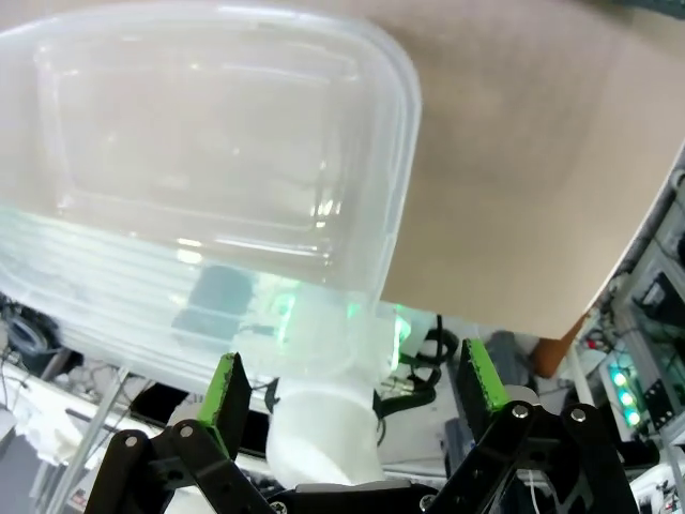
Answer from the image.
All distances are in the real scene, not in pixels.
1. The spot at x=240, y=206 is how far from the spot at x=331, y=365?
189 millimeters
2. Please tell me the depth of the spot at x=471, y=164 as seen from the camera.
253 millimeters
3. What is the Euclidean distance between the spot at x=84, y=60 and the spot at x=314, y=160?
210 millimeters
